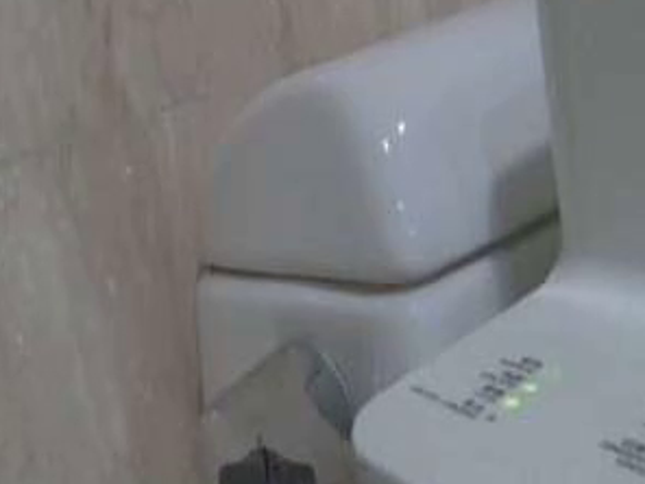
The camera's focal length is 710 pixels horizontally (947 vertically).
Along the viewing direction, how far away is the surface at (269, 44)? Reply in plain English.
0.400 m.
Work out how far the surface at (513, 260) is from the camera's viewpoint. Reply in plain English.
It's 0.285 m away.
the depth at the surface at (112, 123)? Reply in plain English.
It's about 0.336 m away.
